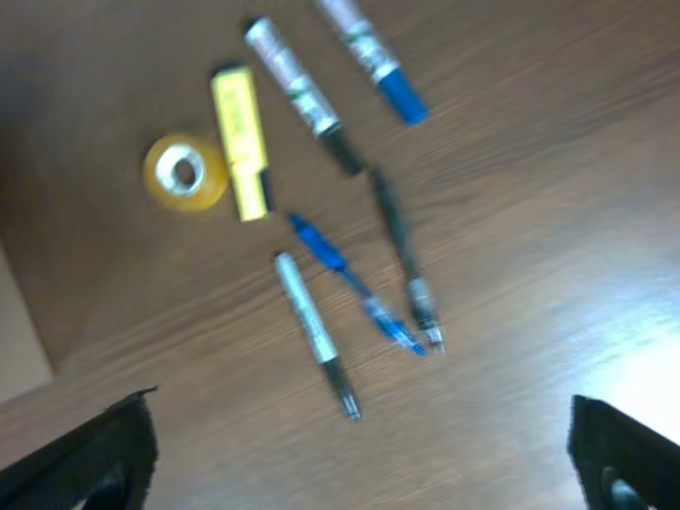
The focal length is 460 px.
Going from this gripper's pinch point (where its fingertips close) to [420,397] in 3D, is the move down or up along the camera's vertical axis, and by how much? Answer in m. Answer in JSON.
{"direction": "down", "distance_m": 0.073}

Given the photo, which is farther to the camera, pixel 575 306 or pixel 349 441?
pixel 349 441

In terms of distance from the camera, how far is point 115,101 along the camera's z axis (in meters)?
0.37

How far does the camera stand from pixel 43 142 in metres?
0.38

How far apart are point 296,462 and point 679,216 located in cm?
33.9

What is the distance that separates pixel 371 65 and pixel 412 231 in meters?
0.12

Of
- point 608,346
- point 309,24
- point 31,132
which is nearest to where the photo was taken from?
point 608,346

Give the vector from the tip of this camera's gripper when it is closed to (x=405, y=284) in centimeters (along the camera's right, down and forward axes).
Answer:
(4.4, -1.3, 24.8)

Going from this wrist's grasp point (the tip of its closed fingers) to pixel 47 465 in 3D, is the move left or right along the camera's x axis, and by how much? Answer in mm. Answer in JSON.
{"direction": "left", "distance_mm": 47}

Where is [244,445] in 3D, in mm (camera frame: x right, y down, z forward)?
(-74, 149, 363)

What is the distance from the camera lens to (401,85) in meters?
0.33

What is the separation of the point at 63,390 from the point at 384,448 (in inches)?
10.35

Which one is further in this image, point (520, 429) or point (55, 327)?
point (55, 327)

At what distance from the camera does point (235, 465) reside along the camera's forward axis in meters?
0.36

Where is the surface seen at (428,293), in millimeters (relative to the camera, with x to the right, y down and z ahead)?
(67, 29, 341)

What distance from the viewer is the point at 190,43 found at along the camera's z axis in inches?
14.25

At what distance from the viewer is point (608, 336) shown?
0.32 meters

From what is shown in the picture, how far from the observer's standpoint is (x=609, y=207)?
0.32 m

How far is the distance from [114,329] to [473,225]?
29.3 cm

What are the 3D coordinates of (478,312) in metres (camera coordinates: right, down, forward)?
(0.103, 0.043, 0.336)

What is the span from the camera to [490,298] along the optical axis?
1.098 feet

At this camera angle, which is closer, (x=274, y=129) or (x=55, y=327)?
(x=274, y=129)

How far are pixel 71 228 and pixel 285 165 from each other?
0.18m

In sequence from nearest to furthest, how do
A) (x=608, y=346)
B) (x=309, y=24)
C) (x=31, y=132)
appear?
1. (x=608, y=346)
2. (x=309, y=24)
3. (x=31, y=132)

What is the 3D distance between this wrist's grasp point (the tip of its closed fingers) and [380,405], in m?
0.27

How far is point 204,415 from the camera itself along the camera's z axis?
14.46 inches

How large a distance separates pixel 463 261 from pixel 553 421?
5.35 inches
